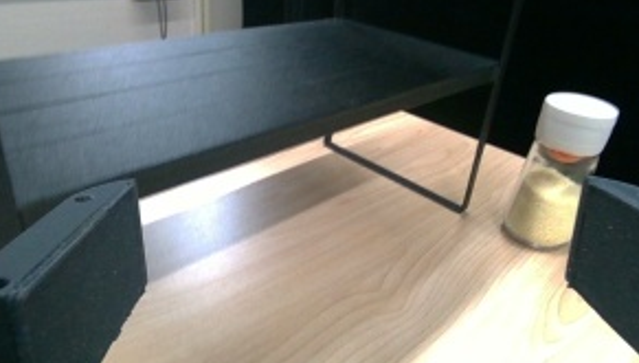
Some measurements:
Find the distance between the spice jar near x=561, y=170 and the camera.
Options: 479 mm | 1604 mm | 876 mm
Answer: 479 mm
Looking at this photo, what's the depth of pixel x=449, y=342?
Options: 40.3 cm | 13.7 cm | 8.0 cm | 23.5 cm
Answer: 40.3 cm
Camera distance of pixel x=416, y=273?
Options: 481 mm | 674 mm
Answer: 481 mm
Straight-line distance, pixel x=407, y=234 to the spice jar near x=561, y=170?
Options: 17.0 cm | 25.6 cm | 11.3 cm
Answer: 17.0 cm
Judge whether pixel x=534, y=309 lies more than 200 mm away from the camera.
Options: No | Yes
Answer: Yes
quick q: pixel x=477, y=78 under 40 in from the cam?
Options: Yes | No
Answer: Yes
